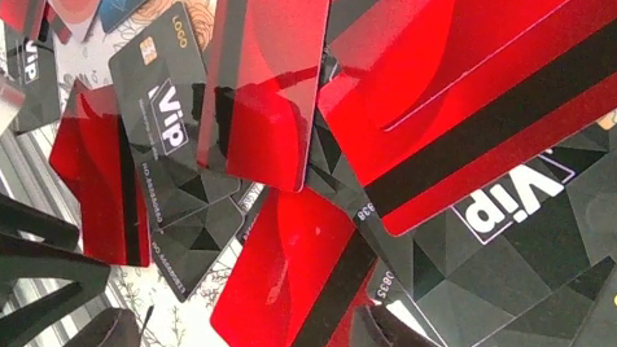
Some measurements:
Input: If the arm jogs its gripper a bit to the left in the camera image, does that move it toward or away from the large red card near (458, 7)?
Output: away from
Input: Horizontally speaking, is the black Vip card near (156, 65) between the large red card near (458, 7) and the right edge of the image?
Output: no
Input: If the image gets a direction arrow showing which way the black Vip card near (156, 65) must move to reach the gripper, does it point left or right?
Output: right
